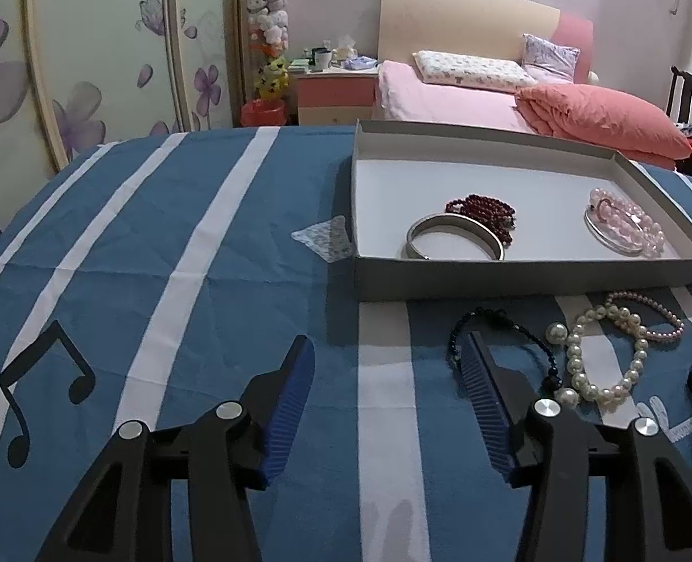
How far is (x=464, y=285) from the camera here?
19.4cm

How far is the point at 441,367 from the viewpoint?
17.6cm

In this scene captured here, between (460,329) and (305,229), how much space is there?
0.133 m

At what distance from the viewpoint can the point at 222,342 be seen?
7.44 inches

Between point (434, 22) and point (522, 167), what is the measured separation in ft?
6.444

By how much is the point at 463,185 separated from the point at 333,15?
6.805 feet

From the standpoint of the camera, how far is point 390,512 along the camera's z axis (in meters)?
0.126

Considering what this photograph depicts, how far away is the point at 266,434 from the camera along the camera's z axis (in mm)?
76

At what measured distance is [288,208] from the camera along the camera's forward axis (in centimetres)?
27.8

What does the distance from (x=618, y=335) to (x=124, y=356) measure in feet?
1.026

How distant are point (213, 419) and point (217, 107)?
2.024 meters

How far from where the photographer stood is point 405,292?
20.0 cm

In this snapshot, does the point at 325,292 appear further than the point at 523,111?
No

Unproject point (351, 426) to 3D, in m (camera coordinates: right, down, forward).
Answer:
(0.001, 0.069, 0.156)

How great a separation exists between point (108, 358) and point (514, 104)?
5.974ft

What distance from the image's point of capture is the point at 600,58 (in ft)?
5.453

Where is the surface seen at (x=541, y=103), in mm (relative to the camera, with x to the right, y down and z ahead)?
(791, -725, 1146)

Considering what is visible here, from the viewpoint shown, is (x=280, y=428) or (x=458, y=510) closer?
(x=280, y=428)

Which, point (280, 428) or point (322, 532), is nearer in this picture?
point (280, 428)

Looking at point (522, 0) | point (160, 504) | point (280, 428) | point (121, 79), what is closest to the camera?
point (160, 504)

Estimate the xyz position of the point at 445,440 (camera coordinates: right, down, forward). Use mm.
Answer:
(45, 76, 148)

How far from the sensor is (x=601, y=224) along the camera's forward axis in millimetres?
259

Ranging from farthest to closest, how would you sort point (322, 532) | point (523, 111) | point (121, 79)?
point (523, 111) → point (121, 79) → point (322, 532)
